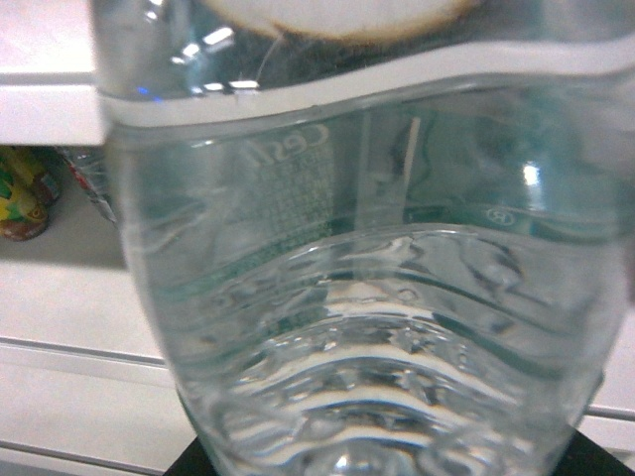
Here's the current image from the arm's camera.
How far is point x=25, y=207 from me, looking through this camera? Approximately 0.525 m.
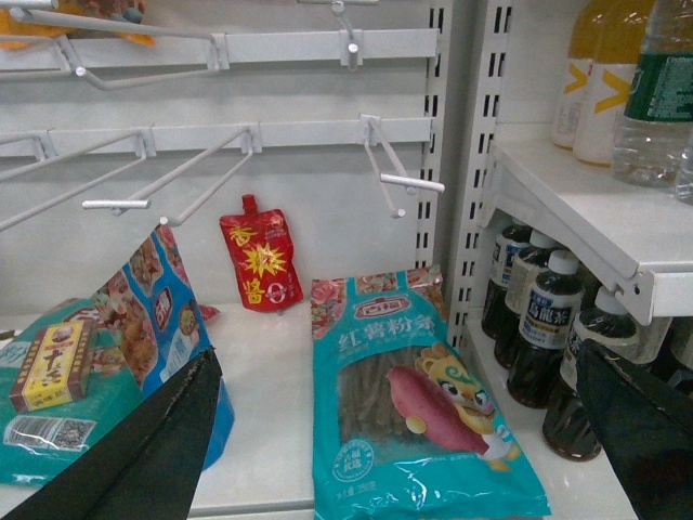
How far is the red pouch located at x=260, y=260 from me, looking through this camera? Approximately 0.642 m.
